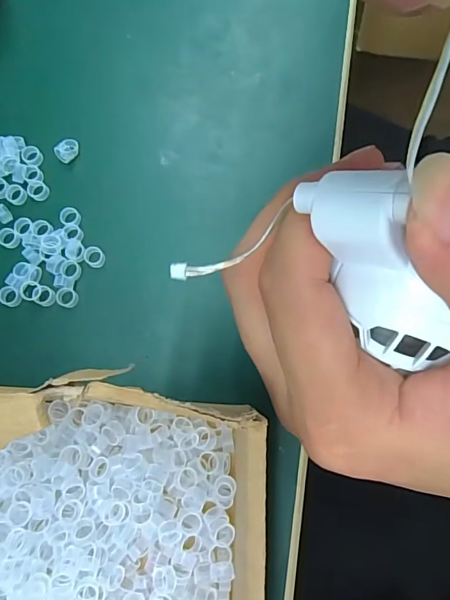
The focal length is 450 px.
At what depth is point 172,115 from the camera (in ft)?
0.76

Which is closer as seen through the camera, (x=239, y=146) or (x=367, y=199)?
(x=367, y=199)

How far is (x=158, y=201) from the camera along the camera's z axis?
0.717ft

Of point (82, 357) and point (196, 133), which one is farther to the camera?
point (196, 133)

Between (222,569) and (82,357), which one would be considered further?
(82,357)

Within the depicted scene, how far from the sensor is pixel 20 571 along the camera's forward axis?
16.0cm

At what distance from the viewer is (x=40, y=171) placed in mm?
221

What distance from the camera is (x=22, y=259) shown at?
207 mm

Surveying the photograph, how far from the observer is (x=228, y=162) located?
8.71 inches

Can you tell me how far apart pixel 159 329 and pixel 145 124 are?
109 millimetres

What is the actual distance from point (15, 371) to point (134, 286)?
6.4 centimetres

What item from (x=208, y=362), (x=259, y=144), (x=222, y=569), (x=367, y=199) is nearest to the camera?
(x=367, y=199)

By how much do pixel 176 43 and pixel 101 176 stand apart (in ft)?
0.28

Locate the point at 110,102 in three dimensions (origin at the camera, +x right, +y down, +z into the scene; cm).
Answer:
(-6.1, -10.4, 23.6)

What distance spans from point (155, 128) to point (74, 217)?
0.208 feet

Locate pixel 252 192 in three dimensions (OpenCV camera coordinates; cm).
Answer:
(1.3, -5.1, 21.3)

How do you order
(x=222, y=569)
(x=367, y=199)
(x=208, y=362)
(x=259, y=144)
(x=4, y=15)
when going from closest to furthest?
(x=367, y=199), (x=222, y=569), (x=208, y=362), (x=259, y=144), (x=4, y=15)

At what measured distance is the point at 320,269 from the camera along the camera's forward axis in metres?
0.11

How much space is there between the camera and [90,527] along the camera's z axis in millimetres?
167

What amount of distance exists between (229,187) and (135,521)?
15.0cm

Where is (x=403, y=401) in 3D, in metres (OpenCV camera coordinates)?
(0.047, 0.027, 0.117)

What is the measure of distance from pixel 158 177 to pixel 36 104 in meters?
0.08

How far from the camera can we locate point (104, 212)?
21.7 cm
